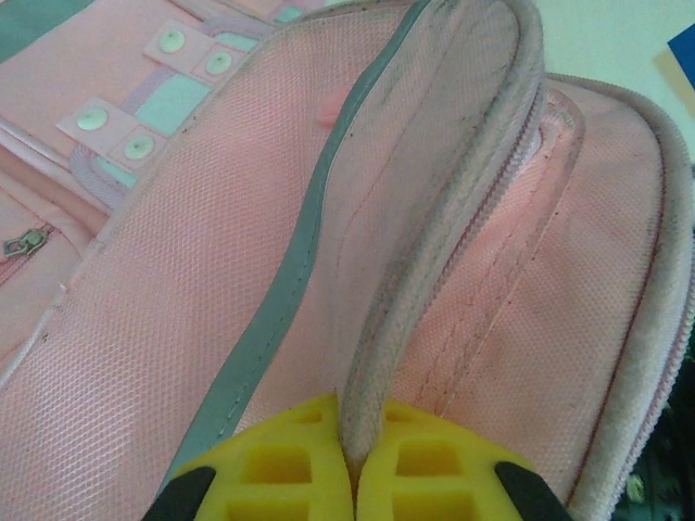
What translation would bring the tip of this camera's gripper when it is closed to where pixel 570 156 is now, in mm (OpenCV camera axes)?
(55, -61, 14)

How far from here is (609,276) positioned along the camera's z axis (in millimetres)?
90

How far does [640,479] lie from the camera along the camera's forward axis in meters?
0.154

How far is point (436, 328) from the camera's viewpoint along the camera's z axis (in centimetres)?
9.6

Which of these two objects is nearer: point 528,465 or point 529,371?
point 528,465

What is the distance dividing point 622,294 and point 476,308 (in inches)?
1.16

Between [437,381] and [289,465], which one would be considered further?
[437,381]

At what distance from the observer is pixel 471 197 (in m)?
0.080

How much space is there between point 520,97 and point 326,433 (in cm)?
7.4

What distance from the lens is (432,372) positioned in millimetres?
94

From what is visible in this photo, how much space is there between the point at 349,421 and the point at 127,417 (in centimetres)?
9.0

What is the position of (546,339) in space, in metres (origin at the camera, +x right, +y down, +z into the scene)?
(0.043, 0.017, 0.091)

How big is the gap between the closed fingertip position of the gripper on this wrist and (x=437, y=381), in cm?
2.0

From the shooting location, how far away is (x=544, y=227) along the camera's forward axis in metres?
0.102

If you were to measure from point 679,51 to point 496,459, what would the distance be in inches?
18.58

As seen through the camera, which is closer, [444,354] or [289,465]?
[289,465]

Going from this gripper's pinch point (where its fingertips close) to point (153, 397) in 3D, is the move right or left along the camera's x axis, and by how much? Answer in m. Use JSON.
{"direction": "left", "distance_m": 0.062}

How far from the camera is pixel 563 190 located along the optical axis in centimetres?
10.5

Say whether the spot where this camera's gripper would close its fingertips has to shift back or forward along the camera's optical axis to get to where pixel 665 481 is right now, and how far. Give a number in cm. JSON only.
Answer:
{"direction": "forward", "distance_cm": 5.7}

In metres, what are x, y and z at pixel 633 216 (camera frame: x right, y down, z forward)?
(0.064, -0.010, 0.095)

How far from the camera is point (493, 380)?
0.092 metres

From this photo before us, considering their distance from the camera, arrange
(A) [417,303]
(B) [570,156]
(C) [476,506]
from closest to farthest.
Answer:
(C) [476,506] → (A) [417,303] → (B) [570,156]

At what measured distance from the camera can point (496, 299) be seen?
99 mm

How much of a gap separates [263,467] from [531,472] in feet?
0.134

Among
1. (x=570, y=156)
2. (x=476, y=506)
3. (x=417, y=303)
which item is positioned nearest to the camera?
(x=476, y=506)

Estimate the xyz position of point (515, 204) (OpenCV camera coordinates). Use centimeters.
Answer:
(4.0, -1.3, 10.3)
